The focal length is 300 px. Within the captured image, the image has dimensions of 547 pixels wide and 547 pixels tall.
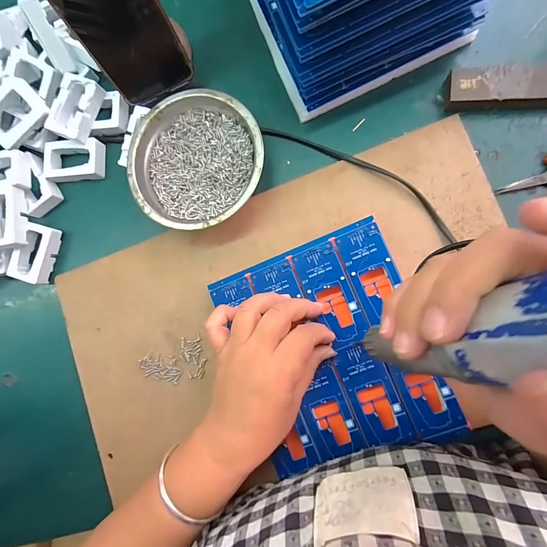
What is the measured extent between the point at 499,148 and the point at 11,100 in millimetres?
476

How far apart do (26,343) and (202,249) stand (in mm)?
271

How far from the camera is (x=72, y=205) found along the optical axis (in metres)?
0.337

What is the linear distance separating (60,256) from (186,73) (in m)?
0.236

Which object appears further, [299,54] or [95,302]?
[95,302]

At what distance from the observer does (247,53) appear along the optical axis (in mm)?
310

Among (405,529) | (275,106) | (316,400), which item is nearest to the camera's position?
(405,529)

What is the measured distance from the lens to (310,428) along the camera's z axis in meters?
0.258

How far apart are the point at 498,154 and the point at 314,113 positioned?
16.9 cm

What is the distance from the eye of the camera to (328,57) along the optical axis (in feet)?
0.790

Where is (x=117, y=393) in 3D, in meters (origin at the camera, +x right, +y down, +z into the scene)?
(-0.157, 0.121, 0.302)

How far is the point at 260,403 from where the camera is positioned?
208 millimetres

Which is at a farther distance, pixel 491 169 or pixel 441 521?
pixel 491 169

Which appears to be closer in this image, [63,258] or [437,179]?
[437,179]

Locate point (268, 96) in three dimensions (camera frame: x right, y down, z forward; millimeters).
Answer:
(-6, -182, 309)

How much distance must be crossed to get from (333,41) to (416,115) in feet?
0.346

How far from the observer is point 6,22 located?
1.037ft

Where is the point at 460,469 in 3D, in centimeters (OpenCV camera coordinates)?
(11.0, 11.6, 17.7)

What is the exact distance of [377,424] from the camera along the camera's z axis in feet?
0.816

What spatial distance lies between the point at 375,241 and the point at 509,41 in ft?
0.703

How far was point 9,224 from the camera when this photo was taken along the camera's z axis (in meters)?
0.306

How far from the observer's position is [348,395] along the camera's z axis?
0.254 meters

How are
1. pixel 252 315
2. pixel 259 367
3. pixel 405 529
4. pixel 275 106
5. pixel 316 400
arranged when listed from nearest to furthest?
pixel 405 529 → pixel 259 367 → pixel 252 315 → pixel 316 400 → pixel 275 106
